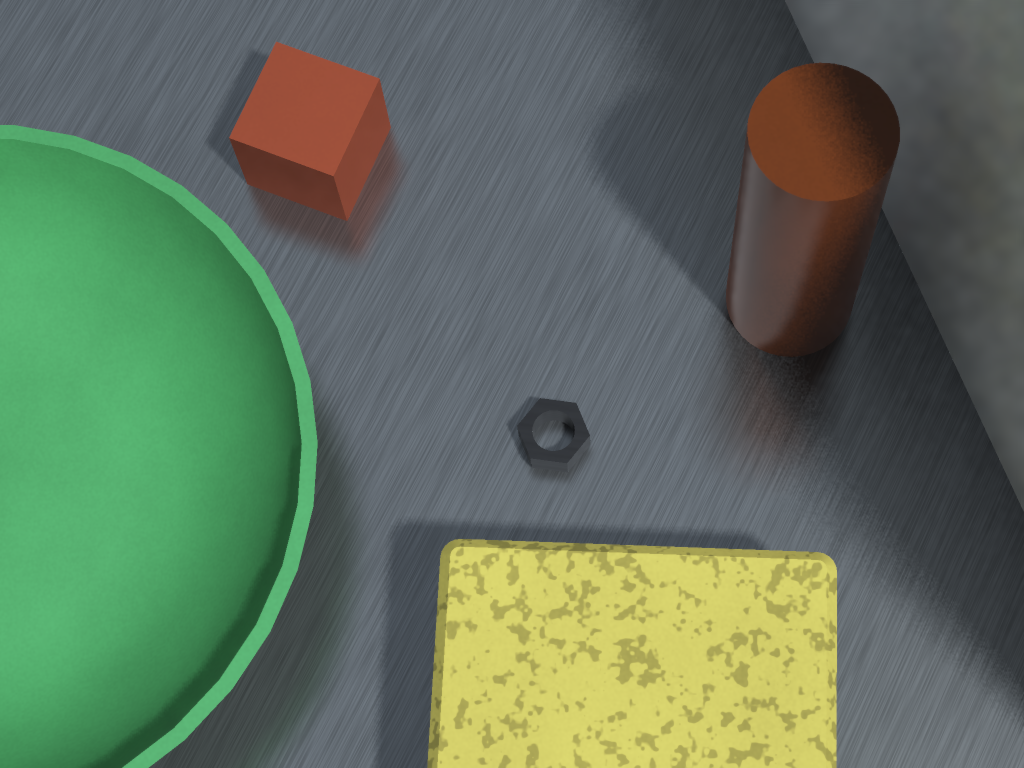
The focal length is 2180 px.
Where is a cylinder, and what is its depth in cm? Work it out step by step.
Position in the image: (808, 205)
Endpoints: (739, 192), (875, 226)
Size in pixels = √((875 - 739)² + (226 - 192)²) = 140 px
Actual size ≈ 2.5 cm
Distance = focal length · actual size / size in pixels = 2180 · 2.5 / 140 = 38.9 cm
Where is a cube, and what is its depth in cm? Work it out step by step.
Position in the image: (311, 130)
Endpoints: (286, 197), (335, 63)
Size in pixels = √((335 - 286)² + (197 - 63)²) = 143 px
Actual size ≈ 3.1 cm
Distance = focal length · actual size / size in pixels = 2180 · 3.1 / 143 = 47.3 cm
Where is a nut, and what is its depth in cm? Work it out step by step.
Position in the image: (545, 415)
Endpoints: (539, 399), (568, 471)
Size in pixels = √((568 - 539)² + (471 - 399)²) = 78 px
Actual size ≈ 1.6 cm
Distance = focal length · actual size / size in pixels = 2180 · 1.6 / 78 = 44.7 cm
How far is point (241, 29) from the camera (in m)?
0.478
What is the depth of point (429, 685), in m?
0.430
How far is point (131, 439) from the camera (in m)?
0.445
